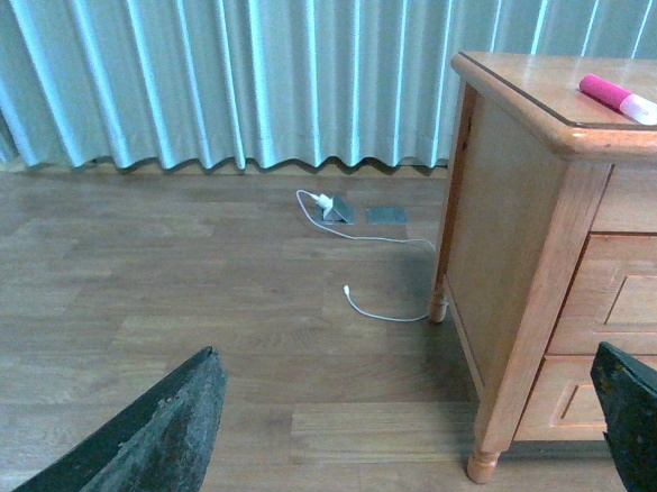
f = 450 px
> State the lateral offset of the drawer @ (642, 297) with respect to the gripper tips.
Right 27.9 centimeters
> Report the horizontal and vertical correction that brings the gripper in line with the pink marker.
Right 21.4 centimeters, up 0.8 centimeters
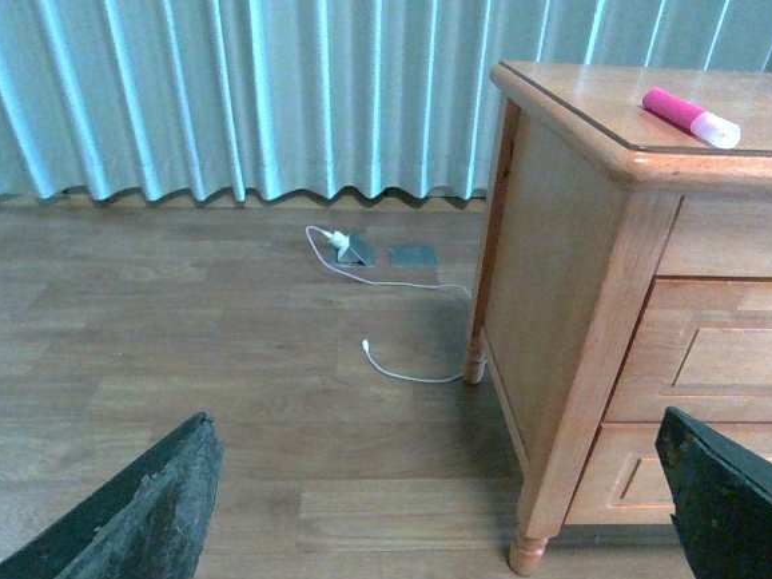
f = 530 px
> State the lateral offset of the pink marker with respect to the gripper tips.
Right 21.5 centimeters
